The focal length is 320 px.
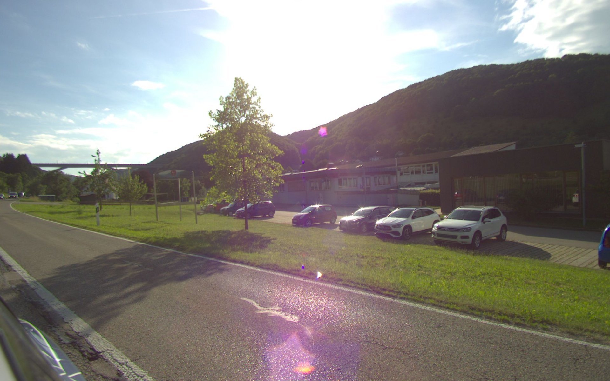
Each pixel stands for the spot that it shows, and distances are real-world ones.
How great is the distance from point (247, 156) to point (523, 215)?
62.1 ft

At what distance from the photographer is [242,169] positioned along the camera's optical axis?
1805 cm

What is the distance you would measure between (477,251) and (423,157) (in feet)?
156

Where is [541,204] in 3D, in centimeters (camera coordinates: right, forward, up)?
(1588, 2088, -99)

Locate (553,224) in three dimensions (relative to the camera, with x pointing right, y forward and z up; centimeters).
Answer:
(1587, 1988, -212)

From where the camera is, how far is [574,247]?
13820 mm

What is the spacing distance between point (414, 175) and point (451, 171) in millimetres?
26755

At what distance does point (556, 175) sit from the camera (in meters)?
29.3

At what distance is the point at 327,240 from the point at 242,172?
5.66 m

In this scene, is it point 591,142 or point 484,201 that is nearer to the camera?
point 591,142

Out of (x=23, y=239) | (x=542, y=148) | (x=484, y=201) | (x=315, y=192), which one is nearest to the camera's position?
(x=23, y=239)

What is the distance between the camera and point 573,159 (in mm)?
20824

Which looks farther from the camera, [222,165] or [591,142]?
[591,142]

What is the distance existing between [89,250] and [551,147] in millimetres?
26781

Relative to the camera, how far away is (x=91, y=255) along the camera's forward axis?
7.76 metres

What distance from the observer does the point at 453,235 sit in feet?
46.2

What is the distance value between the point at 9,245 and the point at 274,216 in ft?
83.2

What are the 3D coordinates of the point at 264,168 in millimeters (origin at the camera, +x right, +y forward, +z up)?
(-1925, 16972, 1107)

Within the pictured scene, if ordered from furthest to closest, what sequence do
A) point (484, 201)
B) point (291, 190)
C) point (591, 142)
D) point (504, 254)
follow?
point (291, 190), point (484, 201), point (591, 142), point (504, 254)

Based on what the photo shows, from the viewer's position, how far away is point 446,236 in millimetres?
14206

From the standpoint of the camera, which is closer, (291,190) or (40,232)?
(40,232)

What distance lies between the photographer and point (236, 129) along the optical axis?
16107 mm

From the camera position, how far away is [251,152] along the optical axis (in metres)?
16.0
